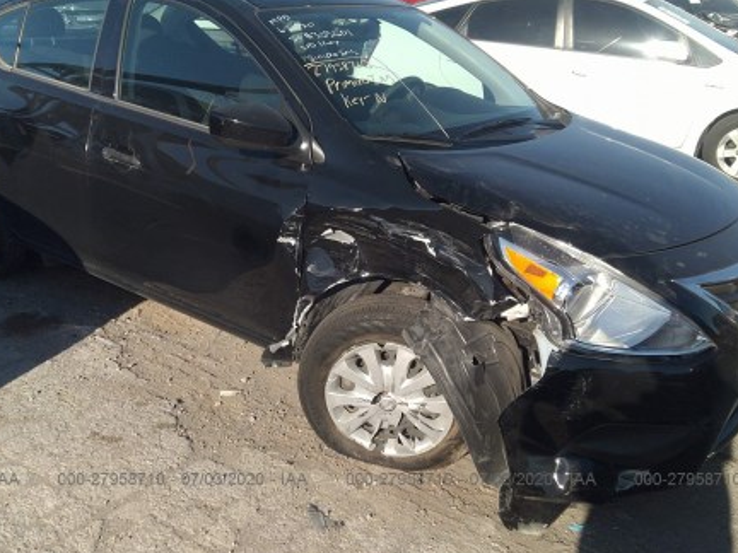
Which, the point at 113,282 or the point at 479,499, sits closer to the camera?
the point at 479,499

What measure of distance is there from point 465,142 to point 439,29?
47.5 inches

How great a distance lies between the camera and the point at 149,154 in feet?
11.4

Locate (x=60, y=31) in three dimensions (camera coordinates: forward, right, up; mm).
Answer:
(3998, -1532, 1218)

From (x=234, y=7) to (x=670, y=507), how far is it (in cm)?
262

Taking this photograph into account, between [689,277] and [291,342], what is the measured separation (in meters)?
1.49

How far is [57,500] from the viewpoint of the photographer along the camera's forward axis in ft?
9.50

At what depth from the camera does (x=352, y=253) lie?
3029 mm

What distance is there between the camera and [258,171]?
320cm

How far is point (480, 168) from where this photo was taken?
10.1ft

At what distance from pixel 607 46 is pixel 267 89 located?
5.19 metres

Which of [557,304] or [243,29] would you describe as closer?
[557,304]

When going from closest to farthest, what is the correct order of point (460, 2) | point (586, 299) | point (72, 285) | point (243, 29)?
point (586, 299), point (243, 29), point (72, 285), point (460, 2)

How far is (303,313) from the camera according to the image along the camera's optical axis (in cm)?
321

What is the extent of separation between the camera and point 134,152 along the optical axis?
11.6 feet

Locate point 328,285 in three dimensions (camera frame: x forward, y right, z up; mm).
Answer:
(3104, -153, -35)

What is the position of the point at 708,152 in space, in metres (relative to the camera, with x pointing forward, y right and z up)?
(7.59, 3.09, 1.13)

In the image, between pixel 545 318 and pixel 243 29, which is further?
pixel 243 29

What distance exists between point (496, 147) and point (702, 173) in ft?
3.42

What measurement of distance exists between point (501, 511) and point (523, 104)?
6.77ft

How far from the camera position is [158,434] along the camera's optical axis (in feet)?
10.9

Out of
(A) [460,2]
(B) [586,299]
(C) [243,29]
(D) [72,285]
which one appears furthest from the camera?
(A) [460,2]

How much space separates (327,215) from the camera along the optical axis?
10.0 feet
